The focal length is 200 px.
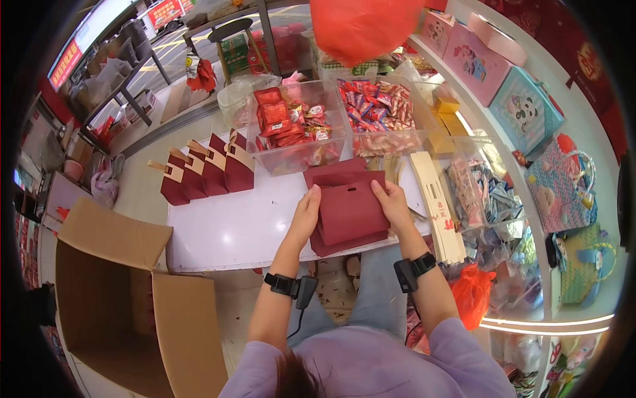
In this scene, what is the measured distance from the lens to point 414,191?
565 mm

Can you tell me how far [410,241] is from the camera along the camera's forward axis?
1.274ft

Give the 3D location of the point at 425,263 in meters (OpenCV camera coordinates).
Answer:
(0.203, 0.126, 0.359)

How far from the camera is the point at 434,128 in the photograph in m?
0.501

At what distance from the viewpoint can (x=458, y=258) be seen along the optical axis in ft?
1.520

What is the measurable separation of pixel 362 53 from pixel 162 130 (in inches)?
74.65

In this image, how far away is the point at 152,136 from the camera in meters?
1.393

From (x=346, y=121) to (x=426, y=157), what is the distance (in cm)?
29.1

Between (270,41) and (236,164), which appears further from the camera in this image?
(270,41)

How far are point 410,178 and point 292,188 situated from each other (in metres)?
0.352

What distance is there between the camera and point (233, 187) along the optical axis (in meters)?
0.558

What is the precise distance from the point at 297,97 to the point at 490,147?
101.3cm

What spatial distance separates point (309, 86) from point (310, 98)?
0.282ft

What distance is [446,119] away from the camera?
24.13 inches

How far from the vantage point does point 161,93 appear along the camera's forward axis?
5.485 ft

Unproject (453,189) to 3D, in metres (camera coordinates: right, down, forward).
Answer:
(0.406, -0.035, 0.548)

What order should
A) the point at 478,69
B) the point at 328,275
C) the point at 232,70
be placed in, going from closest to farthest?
1. the point at 478,69
2. the point at 328,275
3. the point at 232,70

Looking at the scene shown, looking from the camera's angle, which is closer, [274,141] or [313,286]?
[313,286]

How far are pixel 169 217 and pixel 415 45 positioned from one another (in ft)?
4.548

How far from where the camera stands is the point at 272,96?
54.5 cm

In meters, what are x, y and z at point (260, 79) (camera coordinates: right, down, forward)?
(-0.322, -0.606, 0.853)

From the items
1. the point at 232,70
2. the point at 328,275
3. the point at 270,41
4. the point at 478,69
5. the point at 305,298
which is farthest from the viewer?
the point at 232,70

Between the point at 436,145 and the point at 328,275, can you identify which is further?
the point at 328,275
